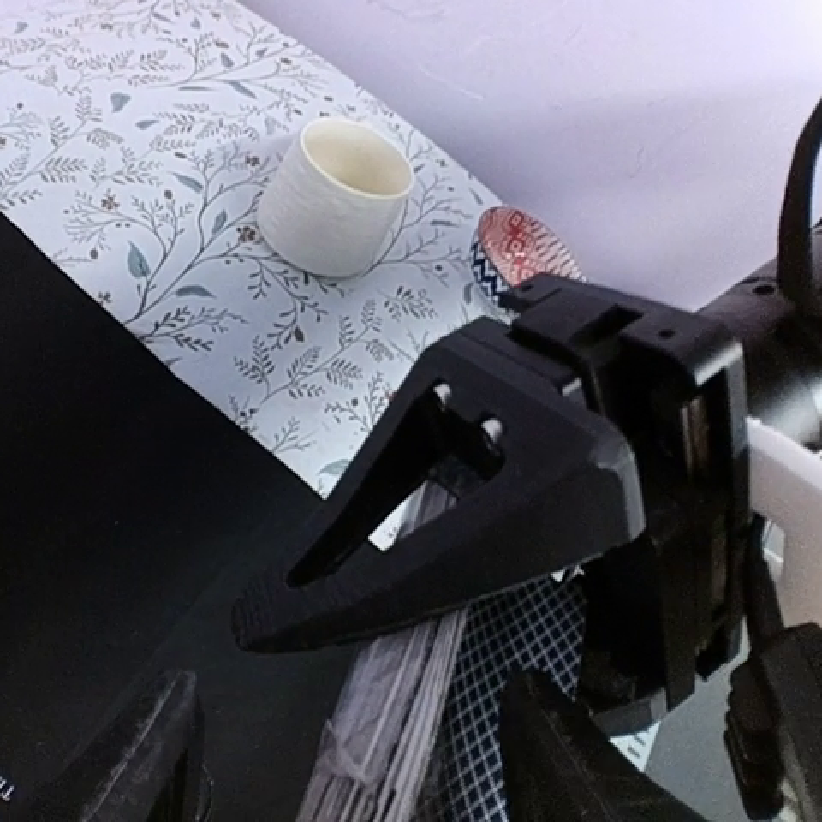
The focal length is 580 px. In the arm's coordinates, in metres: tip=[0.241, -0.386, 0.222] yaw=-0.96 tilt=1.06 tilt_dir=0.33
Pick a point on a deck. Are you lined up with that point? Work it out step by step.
Deck: pixel (494, 677)
Where the gripper would land, going straight down: (353, 698)
Gap right in the image: about 0.032 m
Gap up in the image: about 0.003 m
Image right, in the arm's axes = (cos(yaw), sin(yaw)) = (cos(-0.96), sin(-0.96)) = (0.574, -0.819)
Image up, in the arm's axes = (-sin(yaw), cos(yaw)) = (0.819, 0.574)
Move = gap right * image right + gap up * image up = 0.032 * (0.574, -0.819) + 0.003 * (0.819, 0.574) = (0.021, -0.024) m
Goal = tip + move = (0.241, -0.386) + (0.021, -0.024) = (0.262, -0.410) m
Length of the move = sqrt(0.021^2 + (-0.024)^2) = 0.032 m
Lined up (within 0.02 m)? 0.032 >= 0.02, so no
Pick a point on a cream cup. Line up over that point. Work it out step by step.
Cream cup: pixel (336, 194)
Where the gripper would land, going straight down: (353, 698)
Gap right in the image: about 0.051 m, after correcting for the viewing angle (in raw pixels, the point is left of the landing spot)
Gap up in the image: about 0.306 m
Image right, in the arm's axes = (cos(yaw), sin(yaw)) = (cos(-0.96), sin(-0.96)) = (0.574, -0.819)
Image up, in the arm's axes = (-sin(yaw), cos(yaw)) = (0.819, 0.574)
Move = gap right * image right + gap up * image up = 0.051 * (0.574, -0.819) + 0.306 * (0.819, 0.574) = (0.280, 0.134) m
Goal = tip + move = (0.241, -0.386) + (0.280, 0.134) = (0.521, -0.252) m
Length of the move = sqrt(0.280^2 + 0.134^2) = 0.310 m
Lined up already (within 0.02 m)? 0.310 >= 0.02, so no
